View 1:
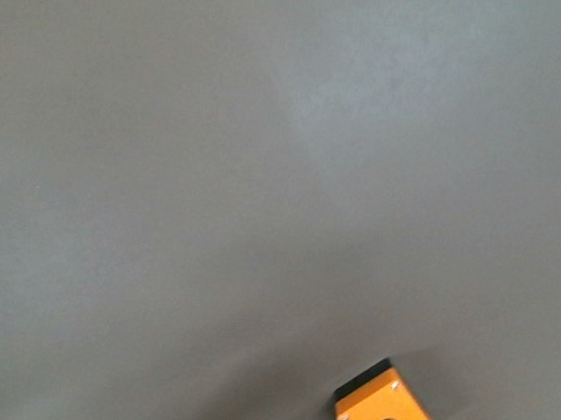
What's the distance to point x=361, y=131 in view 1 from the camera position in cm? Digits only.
53.3
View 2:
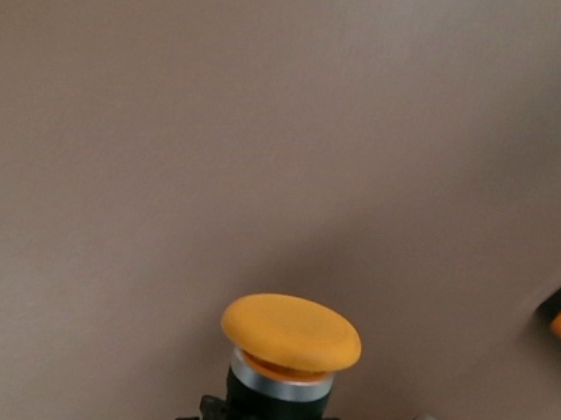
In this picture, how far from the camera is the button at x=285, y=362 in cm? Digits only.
13.1
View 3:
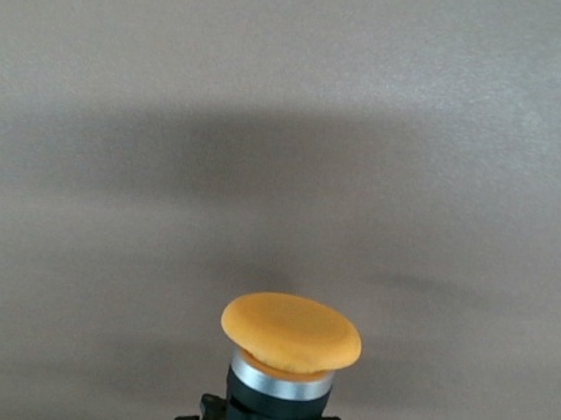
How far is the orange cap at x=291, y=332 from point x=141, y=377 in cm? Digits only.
10.9
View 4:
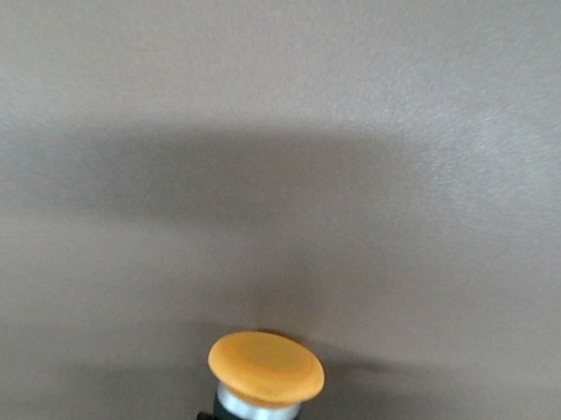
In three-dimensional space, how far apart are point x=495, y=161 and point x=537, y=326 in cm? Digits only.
5.9
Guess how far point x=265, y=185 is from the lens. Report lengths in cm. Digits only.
18.1
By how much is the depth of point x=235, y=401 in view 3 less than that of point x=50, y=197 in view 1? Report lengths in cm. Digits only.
42.1
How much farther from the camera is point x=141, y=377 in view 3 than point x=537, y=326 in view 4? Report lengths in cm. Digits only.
4.6
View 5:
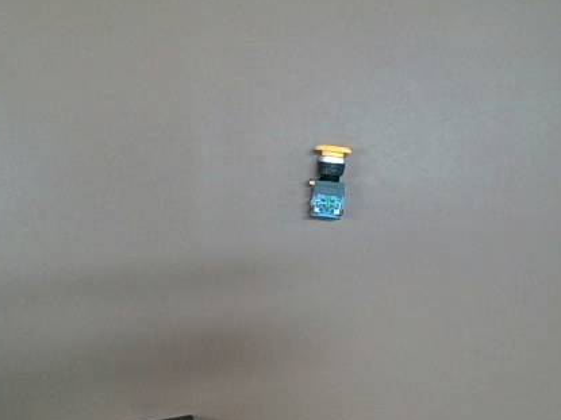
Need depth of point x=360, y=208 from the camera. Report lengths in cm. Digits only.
58.9
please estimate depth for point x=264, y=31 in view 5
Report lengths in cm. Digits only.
58.6
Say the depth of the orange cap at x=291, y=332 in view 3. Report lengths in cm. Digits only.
13.9
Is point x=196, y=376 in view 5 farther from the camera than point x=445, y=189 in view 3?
Yes.
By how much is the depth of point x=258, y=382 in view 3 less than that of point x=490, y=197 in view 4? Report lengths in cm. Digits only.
3.9
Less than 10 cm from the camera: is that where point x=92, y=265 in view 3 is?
No.
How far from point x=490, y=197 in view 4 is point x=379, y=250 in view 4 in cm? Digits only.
4.0
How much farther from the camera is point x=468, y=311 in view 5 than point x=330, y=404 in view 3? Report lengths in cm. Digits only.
37.8
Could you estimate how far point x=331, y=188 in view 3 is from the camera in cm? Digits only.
19.7
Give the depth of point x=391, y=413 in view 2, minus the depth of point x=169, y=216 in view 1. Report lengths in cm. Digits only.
-9.6
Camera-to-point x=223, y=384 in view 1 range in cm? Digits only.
56.8
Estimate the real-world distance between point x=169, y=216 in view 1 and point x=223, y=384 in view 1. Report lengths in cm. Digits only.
19.4
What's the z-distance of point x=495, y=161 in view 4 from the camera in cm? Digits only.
17.1
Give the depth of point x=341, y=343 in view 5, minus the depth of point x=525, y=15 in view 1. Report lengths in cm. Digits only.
8.0
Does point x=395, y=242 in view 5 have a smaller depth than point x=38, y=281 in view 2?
No.
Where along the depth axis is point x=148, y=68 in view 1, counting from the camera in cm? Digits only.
54.2
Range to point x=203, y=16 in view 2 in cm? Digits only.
41.7
